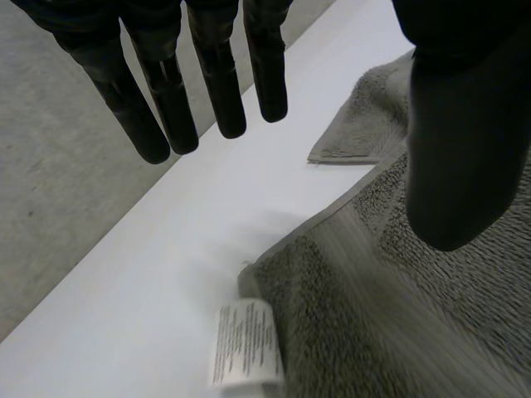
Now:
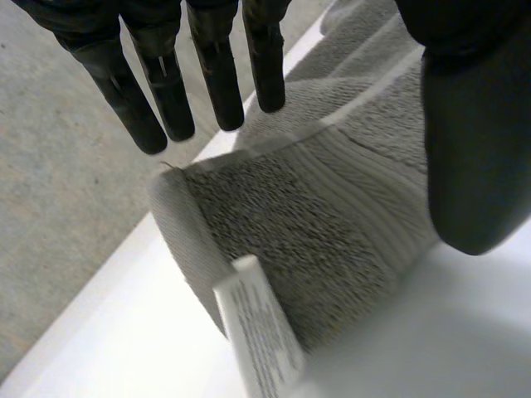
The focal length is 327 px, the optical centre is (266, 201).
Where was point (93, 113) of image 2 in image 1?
[31, 135]
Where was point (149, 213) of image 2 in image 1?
[94, 250]
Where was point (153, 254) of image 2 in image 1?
[96, 313]
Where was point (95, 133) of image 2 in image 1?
[33, 158]
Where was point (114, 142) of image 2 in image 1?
[55, 169]
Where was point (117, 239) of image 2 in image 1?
[53, 279]
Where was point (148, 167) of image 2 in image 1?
[96, 197]
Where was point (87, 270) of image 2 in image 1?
[12, 317]
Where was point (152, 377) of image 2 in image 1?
out of view
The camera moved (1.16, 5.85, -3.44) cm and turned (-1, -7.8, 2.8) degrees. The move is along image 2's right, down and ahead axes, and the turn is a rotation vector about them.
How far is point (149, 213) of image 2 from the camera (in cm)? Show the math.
Match in image 1: (94, 250)
Lens distortion: small
With the camera's turn undone = (94, 250) rotated by (1, 7.8, -2.8) degrees = (150, 248)
Shift in y = 248 − 213 = 35 px
Pixels from centre = 248 − 201 = 47 px
Depth = (focal length × move down − pixels from centre × move ahead) ÷ shift = (327 × 5.85 − 47 × (-3.44)) ÷ 35 = (1912.95 − (-161.68)) ÷ 35 = 2074.63 ÷ 35 = 59.3 cm
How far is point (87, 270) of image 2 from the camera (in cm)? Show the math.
Match in image 1: (12, 317)
Lens distortion: small
With the camera's turn undone = (12, 317) rotated by (1, 7.8, -2.8) degrees = (83, 311)
Shift in y = 311 − 270 = 41 px
Pixels from centre = 311 − 201 = 110 px
Depth = (focal length × move down − pixels from centre × move ahead) ÷ shift = (327 × 5.85 − 110 × (-3.44)) ÷ 41 = (1912.95 − (-378.4)) ÷ 41 = 2291.35 ÷ 41 = 55.9 cm
